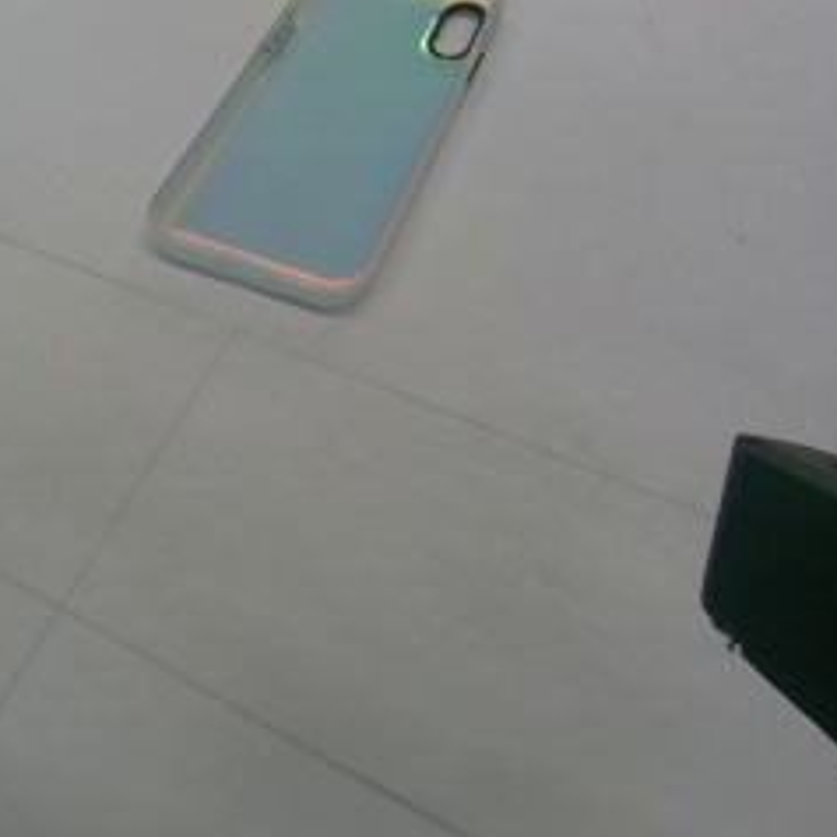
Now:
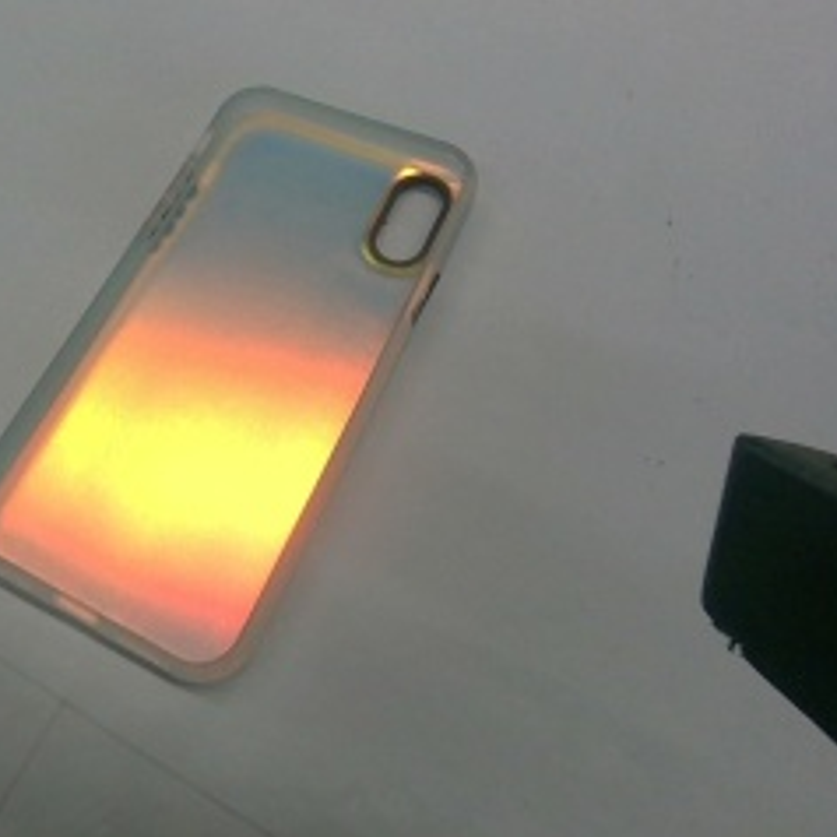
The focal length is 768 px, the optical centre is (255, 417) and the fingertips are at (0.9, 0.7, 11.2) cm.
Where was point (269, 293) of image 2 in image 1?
[356, 81]
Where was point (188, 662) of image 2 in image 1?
[328, 288]
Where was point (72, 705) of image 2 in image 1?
[241, 330]
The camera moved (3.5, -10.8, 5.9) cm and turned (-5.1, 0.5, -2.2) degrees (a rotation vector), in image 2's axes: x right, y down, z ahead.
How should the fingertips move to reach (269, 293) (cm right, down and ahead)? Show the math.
Same point in image 1: (356, 81)
Lens distortion: small
Corrected for the turn = (356, 81) rotated by (5.1, -0.5, 2.2) degrees = (368, 1)
Shift in y = 1 - 293 = -292 px
Pixels from centre = 1 - 417 = -416 px
Depth = (focal length * move down - pixels from centre * move ahead) / shift = (768 * (-10.8) - (-416) * 5.9) / (-292) = (-8294.4 - (-2454.4)) / (-292) = -5840 / (-292) = 20.0 cm
Right of the camera = (x - centre x) * depth / focal length = (269 - 255) * 20.0 / 768 = 0.4 cm
Down from the camera = (y - centre y) * depth / focal length = (293 - 417) * 20.0 / 768 = -3.2 cm
Offset = (right, down, depth) - fingertips = (0.4, -3.2, 20.0) - (0.9, 0.7, 11.2) = (-0.5, -3.9, 8.8) cm
Between the fingers? no
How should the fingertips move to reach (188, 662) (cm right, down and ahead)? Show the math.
Same point in image 1: (328, 288)
Lens distortion: small
Corrected for the turn = (328, 288) rotated by (5.1, -0.5, 2.2) degrees = (329, 219)
Shift in y = 219 - 662 = -443 px
Pixels from centre = 219 - 417 = -198 px
Depth = (focal length * move down - pixels from centre * move ahead) / shift = (768 * (-10.8) - (-198) * 5.9) / (-443) = (-8294.4 - (-1168.2)) / (-443) = -7126.2 / (-443) = 16.1 cm
Right of the camera = (x - centre x) * depth / focal length = (188 - 255) * 16.1 / 768 = -1.4 cm
Down from the camera = (y - centre y) * depth / focal length = (662 - 417) * 16.1 / 768 = 5.1 cm
Offset = (right, down, depth) - fingertips = (-1.4, 5.1, 16.1) - (0.9, 0.7, 11.2) = (-2.3, 4.4, 4.9) cm
Between the fingers? no
